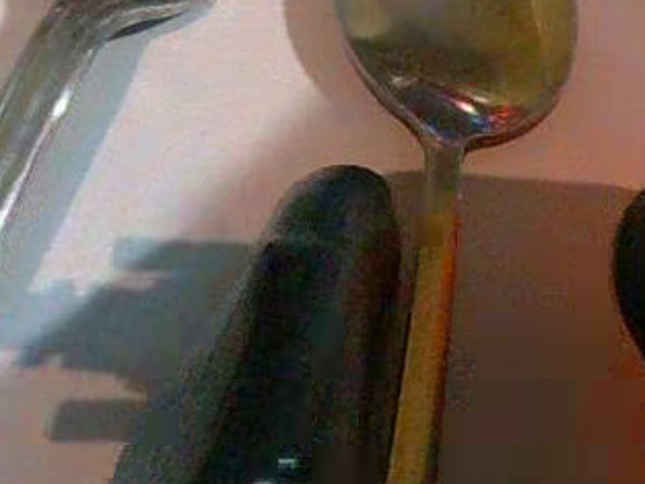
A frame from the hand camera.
Query: Is the spot at x=613, y=15 nearer the camera than the spot at x=157, y=361, or is it the reverse?
Result: the spot at x=157, y=361
Query: Tell me how far into the scene the spot at x=19, y=139 sits, measured from the camera. (Unit: centimetres)
Result: 9.7 centimeters
Query: What's the distance from my viewpoint to the spot at x=446, y=25? (Unit: centimetres)
Result: 11.4 centimeters
